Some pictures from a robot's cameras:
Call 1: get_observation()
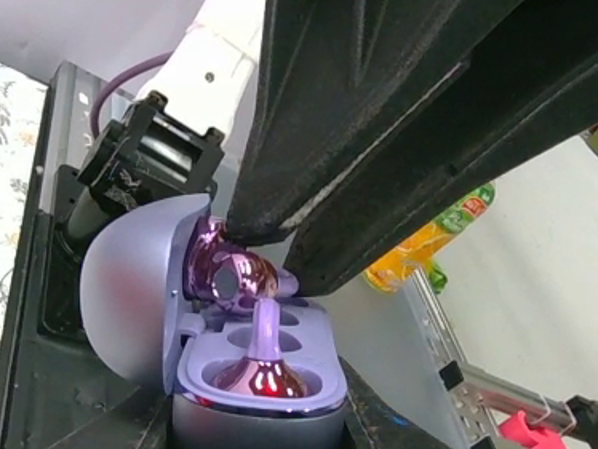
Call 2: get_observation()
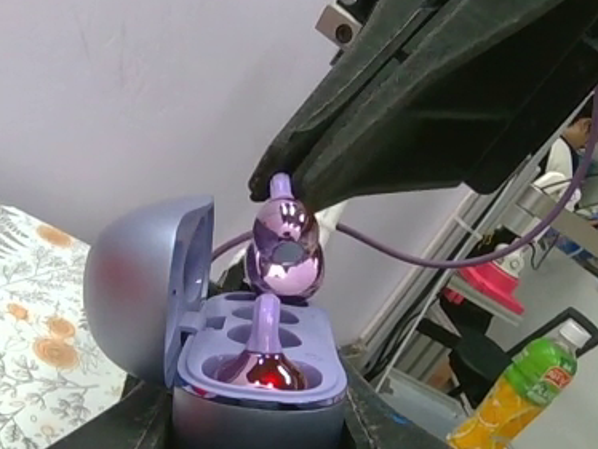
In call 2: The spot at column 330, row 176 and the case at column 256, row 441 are 6.5 cm apart.
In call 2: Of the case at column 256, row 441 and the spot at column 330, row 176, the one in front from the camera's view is the case at column 256, row 441.
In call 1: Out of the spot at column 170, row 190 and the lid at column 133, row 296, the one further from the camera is the spot at column 170, row 190.
